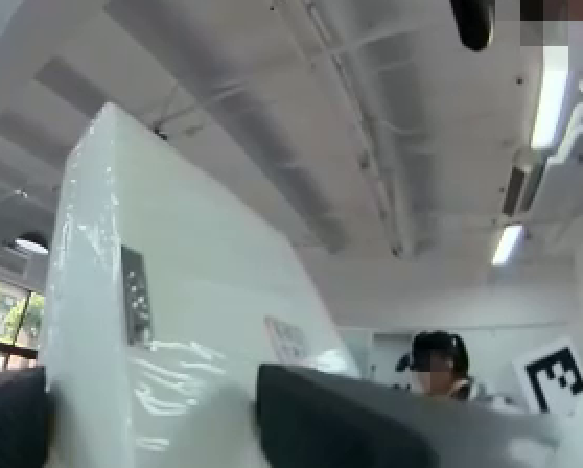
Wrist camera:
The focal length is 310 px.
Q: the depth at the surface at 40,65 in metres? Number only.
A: 0.83
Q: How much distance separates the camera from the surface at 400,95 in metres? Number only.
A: 2.81
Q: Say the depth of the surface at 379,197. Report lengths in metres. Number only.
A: 4.30
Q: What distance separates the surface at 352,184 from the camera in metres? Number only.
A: 4.53
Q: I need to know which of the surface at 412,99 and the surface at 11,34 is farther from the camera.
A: surface at 412,99
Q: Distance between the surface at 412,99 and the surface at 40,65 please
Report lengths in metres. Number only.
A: 2.91
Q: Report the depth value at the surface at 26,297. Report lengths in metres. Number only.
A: 5.74
